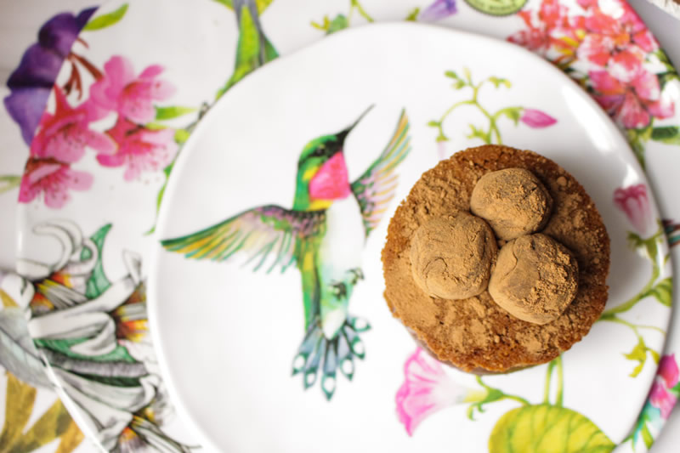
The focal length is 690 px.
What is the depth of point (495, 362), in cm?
24.8
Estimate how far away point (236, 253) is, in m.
0.30
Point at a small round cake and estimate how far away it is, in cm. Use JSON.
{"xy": [522, 242], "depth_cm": 23.1}
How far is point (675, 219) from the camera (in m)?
0.28
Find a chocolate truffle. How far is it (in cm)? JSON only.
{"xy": [535, 279], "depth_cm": 22.7}
